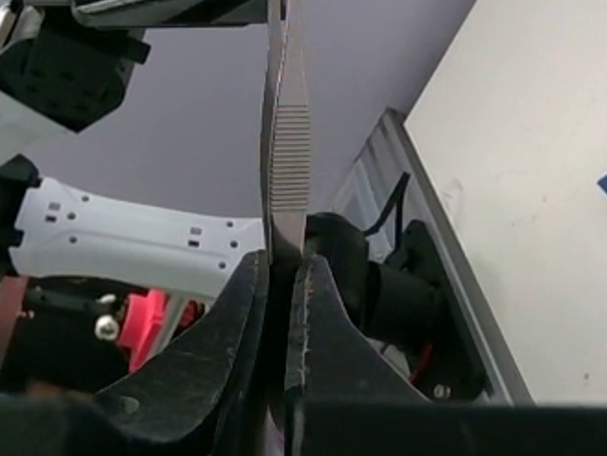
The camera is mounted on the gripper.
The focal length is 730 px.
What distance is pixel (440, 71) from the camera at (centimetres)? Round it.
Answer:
75 centimetres
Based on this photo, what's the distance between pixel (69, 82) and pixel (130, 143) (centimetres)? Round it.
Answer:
50 centimetres
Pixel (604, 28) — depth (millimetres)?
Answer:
519 millimetres
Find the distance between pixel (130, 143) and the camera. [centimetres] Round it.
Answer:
84 centimetres
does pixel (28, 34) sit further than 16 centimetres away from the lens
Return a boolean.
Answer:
True
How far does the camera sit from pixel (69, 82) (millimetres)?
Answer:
346 millimetres
